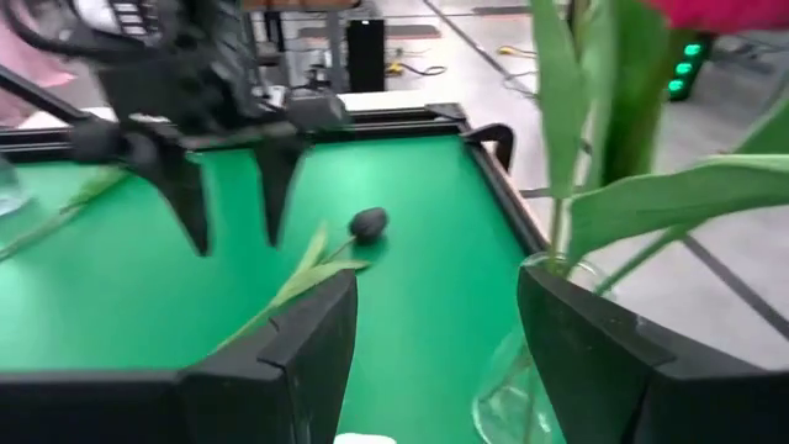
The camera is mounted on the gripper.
**Question:** If the green leaf located at (x=562, y=94) were put where the black tulip located at (x=371, y=220) is and the black tulip located at (x=371, y=220) where the green leaf located at (x=562, y=94) is, would the black tulip located at (x=371, y=220) be moving away from the camera?
**Answer:** no

**Question:** If the picture were rotated 90 degrees to the left, would the black tulip located at (x=371, y=220) sit below or above the green leaf located at (x=562, y=94)?
**Answer:** below

**Question:** If a cover slid in from the right edge of the image, would the black tulip located at (x=371, y=220) be hidden before or after the green leaf located at (x=562, y=94)?
**Answer:** after

**Question:** With fake shallow focus locked on the nearest part of the scene, which of the black tulip located at (x=371, y=220) or the green leaf located at (x=562, y=94) would look softer?
**Answer:** the black tulip

